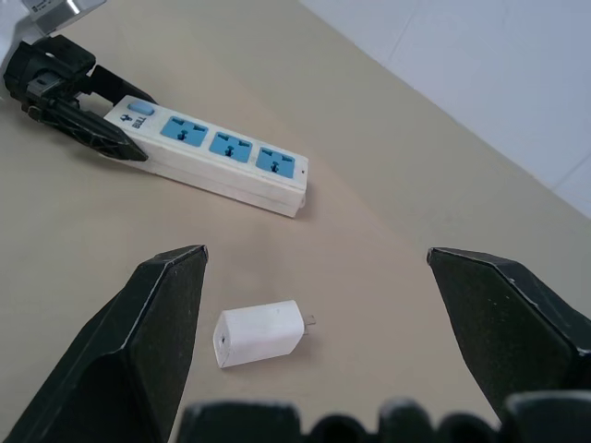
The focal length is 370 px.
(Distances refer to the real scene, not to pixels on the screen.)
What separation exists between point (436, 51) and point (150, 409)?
64.4cm

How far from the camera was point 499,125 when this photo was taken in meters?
0.56

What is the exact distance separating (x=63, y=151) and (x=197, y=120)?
0.373ft

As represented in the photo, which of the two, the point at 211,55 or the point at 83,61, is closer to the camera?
the point at 83,61

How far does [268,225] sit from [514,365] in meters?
0.27

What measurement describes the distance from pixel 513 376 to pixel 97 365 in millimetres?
74

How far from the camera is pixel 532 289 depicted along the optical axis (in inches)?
2.66

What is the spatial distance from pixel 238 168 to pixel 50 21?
0.573 ft

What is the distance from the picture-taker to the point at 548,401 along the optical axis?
4.8 cm

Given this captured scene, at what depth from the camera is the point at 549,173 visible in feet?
1.79

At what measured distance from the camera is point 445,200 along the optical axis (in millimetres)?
458

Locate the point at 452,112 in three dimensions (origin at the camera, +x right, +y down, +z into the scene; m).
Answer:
(0.266, -0.178, 0.591)

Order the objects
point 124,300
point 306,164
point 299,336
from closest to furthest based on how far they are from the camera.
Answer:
point 124,300
point 299,336
point 306,164

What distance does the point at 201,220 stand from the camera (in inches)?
12.04

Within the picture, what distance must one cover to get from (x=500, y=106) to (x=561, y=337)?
59.3 centimetres

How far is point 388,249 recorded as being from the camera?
1.218 feet

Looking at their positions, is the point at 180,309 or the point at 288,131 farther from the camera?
the point at 288,131

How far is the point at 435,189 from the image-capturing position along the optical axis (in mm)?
467

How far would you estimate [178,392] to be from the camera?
0.251 ft

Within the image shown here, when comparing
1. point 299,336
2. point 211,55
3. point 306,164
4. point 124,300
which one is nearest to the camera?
point 124,300

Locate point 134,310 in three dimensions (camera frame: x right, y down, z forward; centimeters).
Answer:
(-2.7, 1.6, 6.4)

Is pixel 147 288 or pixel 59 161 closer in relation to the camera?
pixel 147 288

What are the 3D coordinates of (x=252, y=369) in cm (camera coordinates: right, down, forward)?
(-2.4, 9.4, 23.0)
